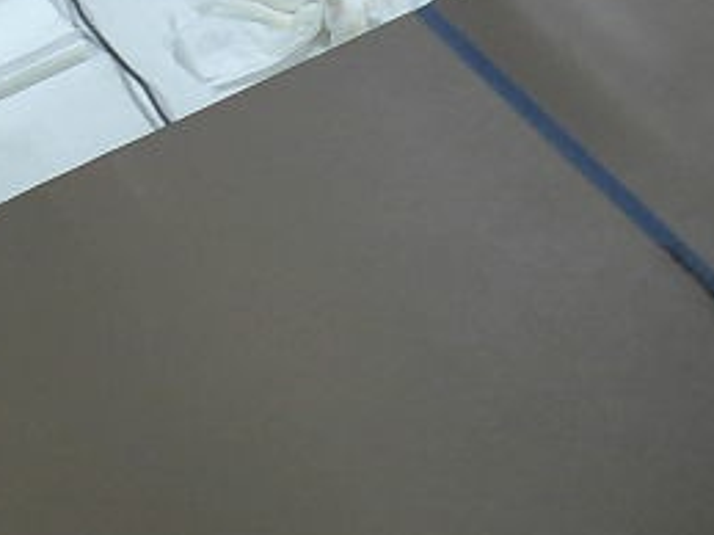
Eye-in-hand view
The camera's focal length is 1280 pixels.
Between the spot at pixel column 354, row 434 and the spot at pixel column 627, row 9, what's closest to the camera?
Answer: The spot at pixel column 354, row 434.
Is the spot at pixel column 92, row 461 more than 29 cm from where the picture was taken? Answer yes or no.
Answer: Yes.
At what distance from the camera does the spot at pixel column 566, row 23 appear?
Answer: 70.5 cm.
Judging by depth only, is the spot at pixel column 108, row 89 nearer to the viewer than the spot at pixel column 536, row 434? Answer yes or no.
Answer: No.
